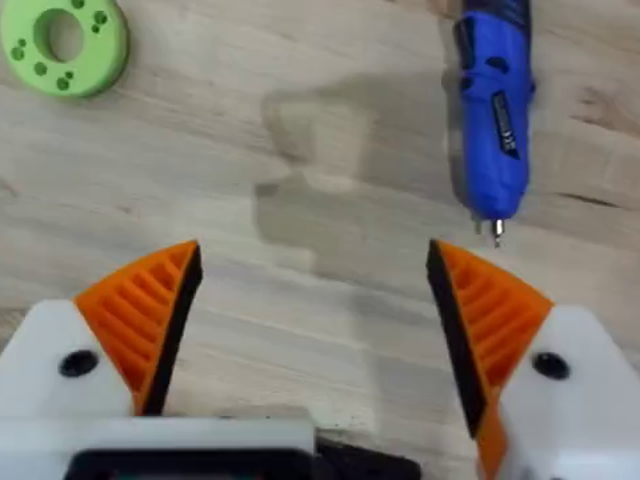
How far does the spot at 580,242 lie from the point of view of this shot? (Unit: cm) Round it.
Roughly 42 cm.
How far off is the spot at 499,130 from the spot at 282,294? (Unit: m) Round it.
Roughly 0.22 m.
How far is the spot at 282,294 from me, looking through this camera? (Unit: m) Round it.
Roughly 0.43 m.
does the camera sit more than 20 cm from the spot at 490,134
Yes.
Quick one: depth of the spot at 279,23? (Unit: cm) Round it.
Roughly 38 cm.
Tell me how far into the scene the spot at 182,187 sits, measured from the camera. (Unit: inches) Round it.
Roughly 16 in.
